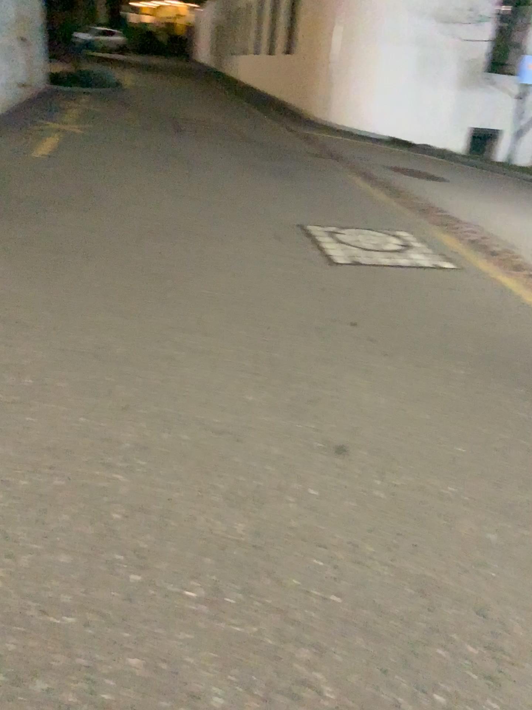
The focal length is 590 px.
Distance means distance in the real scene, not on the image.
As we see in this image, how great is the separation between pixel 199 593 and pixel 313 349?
1.71 m

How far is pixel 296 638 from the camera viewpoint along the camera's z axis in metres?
1.58

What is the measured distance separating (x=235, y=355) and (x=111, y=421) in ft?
2.78

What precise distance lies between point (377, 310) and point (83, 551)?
2.56m

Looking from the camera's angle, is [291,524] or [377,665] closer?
[377,665]

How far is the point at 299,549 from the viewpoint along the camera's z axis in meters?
1.86

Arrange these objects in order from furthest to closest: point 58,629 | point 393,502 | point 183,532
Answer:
point 393,502 → point 183,532 → point 58,629

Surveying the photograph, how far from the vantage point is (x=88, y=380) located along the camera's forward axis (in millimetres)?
2574

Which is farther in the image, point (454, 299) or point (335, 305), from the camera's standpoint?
point (454, 299)

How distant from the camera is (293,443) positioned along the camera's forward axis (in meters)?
2.37

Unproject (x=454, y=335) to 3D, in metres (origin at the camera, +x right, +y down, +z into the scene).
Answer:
(1.16, -0.07, 3.60)

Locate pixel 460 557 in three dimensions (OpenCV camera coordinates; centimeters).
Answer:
(64, 69, 192)

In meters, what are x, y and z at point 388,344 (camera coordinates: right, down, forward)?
(0.70, -0.02, 3.36)

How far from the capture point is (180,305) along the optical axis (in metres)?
3.45

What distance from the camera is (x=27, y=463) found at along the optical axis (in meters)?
2.05

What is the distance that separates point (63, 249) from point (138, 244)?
547 mm

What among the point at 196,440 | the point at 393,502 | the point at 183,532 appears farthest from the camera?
the point at 196,440

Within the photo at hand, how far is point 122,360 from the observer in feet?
9.07

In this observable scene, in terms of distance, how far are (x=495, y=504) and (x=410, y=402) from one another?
71cm

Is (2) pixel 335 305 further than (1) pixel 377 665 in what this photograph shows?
Yes

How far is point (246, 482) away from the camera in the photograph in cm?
212

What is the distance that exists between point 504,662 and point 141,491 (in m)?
1.20

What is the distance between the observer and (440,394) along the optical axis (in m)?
2.91
